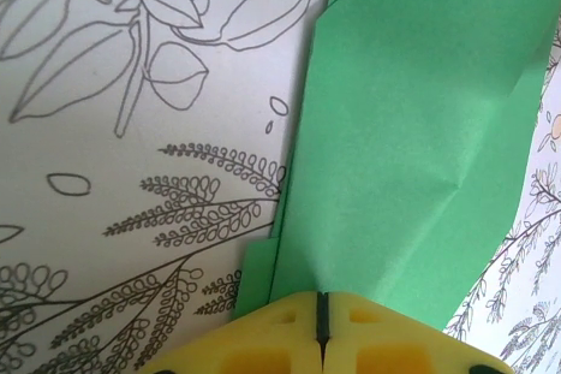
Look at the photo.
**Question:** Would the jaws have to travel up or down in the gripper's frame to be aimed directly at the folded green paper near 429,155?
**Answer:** Up.

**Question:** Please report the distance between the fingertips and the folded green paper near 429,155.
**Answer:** Roughly 3.9 centimeters.

